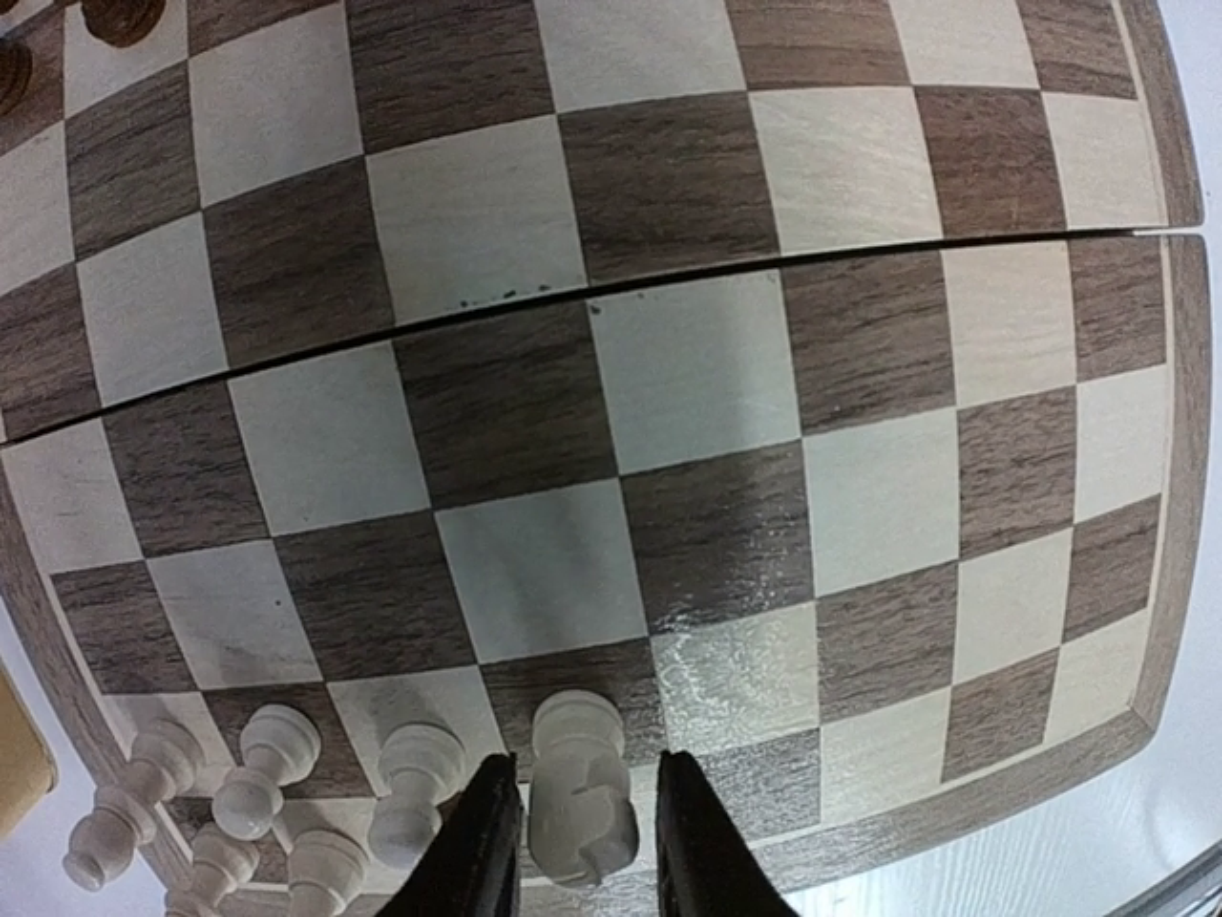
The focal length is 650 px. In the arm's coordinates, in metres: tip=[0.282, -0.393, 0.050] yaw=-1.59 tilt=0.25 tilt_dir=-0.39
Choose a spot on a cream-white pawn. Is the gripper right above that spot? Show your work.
Cream-white pawn: at (422, 763)
Spot straight below the gripper: (591, 783)
Error right in the picture ≈ -0.029 m
Error up in the picture ≈ -0.007 m, after correcting for the viewing angle (in raw pixels, the point is above the landing spot)
Picture right, in the arm's axes = (cos(yaw), sin(yaw)) = (cos(-1.59), sin(-1.59)) = (-0.019, -1.000)
Picture up, in the arm's axes = (-sin(yaw), cos(yaw)) = (1.000, -0.019)
Move = error right × picture right + error up × picture up = -0.029 × (-0.019, -1.000) + (-0.007) × (1.000, -0.019) = (-0.006, 0.029) m
Target = tip + move = (0.282, -0.393) + (-0.006, 0.029) = (0.276, -0.364) m
Distance to move = √((-0.006)² + 0.029²) = 0.030 m
Lined up (within 0.02 m)? 0.030 ≥ 0.02, so no
